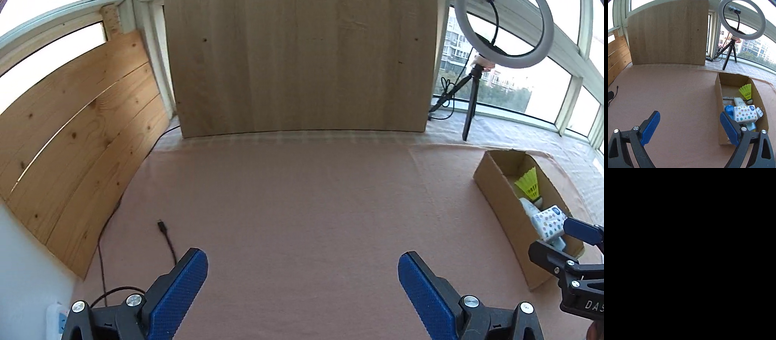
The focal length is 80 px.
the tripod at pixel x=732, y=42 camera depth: 39.0cm
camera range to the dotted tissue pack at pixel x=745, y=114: 17.8cm
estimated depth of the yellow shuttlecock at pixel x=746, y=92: 26.5cm
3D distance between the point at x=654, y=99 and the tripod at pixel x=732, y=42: 51.2cm
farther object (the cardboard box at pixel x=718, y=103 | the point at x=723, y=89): the point at x=723, y=89
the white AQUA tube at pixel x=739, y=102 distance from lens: 24.5cm
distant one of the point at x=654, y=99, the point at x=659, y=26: the point at x=659, y=26
